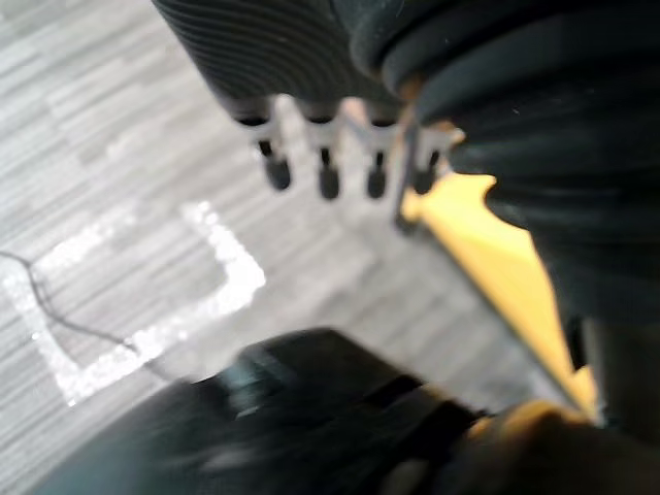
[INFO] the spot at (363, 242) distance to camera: 61.2 centimetres.
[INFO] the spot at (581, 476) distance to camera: 9.0 centimetres.
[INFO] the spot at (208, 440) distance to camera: 13.2 centimetres.
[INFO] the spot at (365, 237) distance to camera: 61.5 centimetres.
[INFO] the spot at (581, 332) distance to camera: 10.3 centimetres.
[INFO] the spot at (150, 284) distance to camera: 60.5 centimetres.
